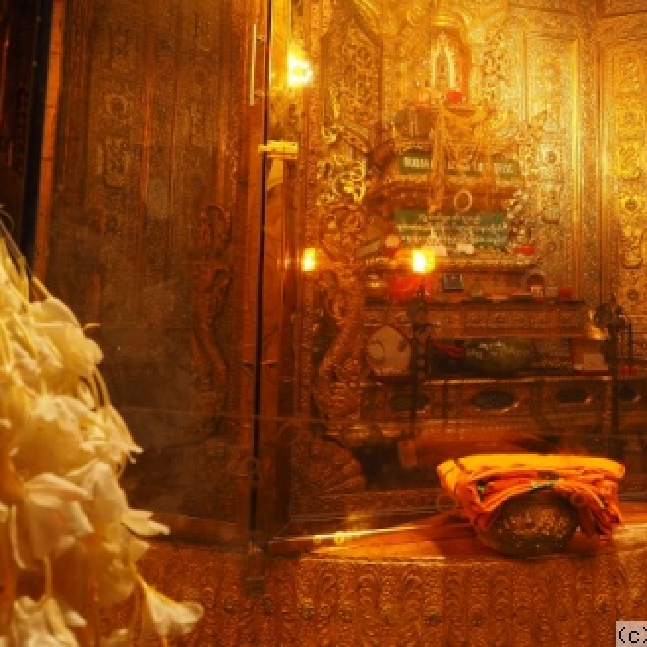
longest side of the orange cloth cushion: 31 centimeters
